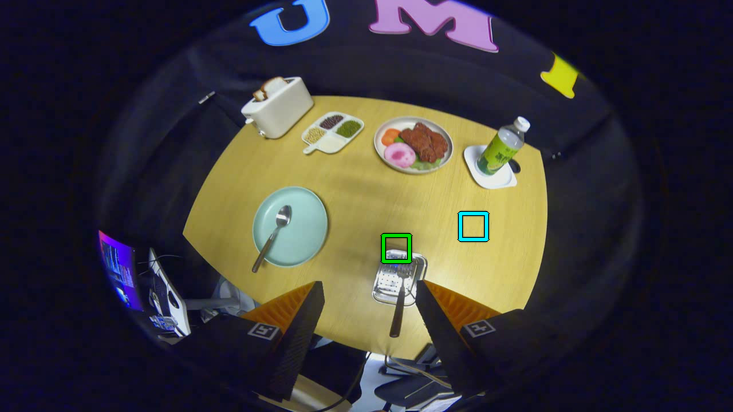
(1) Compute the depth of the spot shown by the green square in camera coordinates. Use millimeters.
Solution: The distance between the camera and the spot shown by the green square comes out to 380 millimetres.
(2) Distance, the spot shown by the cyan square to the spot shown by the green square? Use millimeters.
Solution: The spot shown by the green square lies at a distance from the spot shown by the cyan square of about 180 millimetres.
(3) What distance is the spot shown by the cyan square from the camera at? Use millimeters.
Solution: From the viewpoint of this photo, the spot shown by the cyan square is 371 millimetres away.
